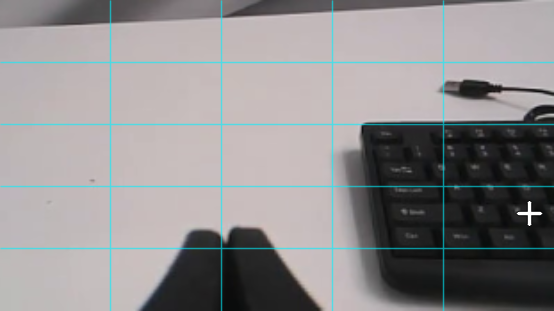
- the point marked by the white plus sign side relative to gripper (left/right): Right.
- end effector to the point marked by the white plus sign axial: 22.4cm.
